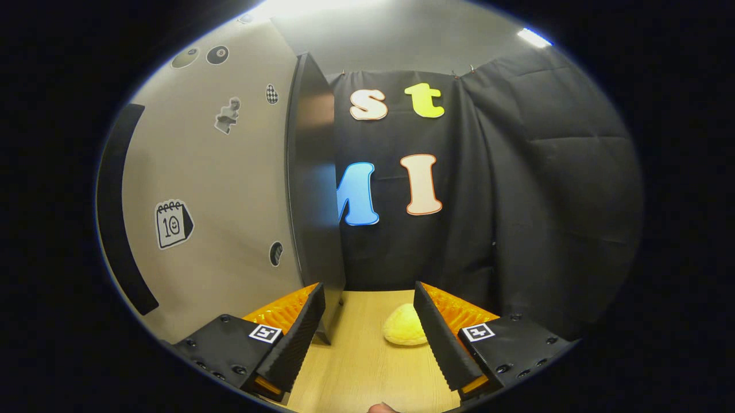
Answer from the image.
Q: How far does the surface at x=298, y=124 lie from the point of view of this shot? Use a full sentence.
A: The estimated depth of the surface at x=298, y=124 from the camera is 29.1 centimeters.
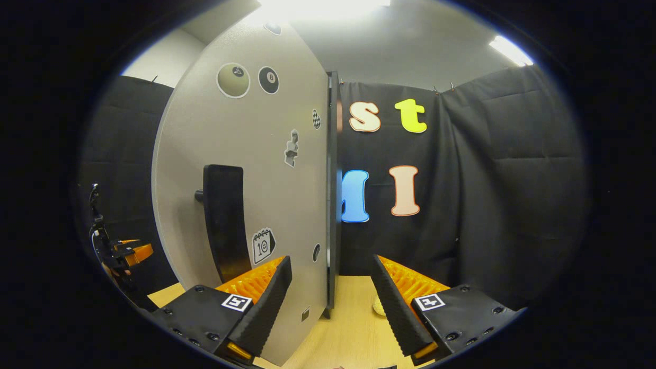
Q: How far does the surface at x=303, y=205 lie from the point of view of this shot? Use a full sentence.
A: The estimated depth of the surface at x=303, y=205 from the camera is 27.7 centimeters.
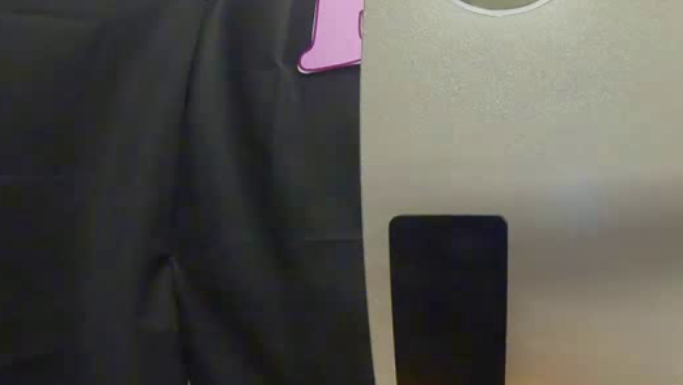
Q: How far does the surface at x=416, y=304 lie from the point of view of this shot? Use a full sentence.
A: The estimated depth of the surface at x=416, y=304 from the camera is 10.6 centimeters.
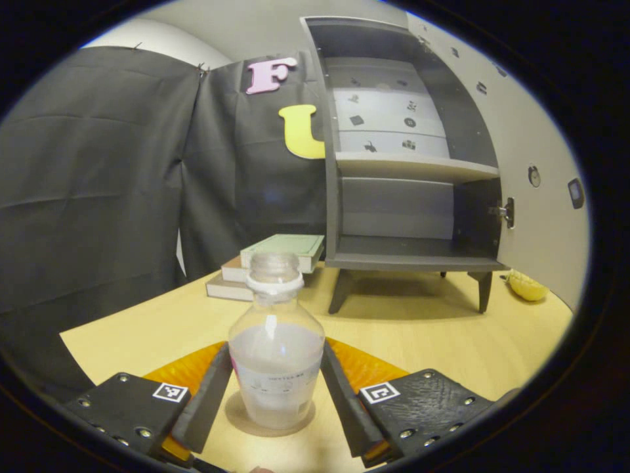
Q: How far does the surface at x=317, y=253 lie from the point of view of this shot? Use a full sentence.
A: The estimated depth of the surface at x=317, y=253 from the camera is 56.5 centimeters.
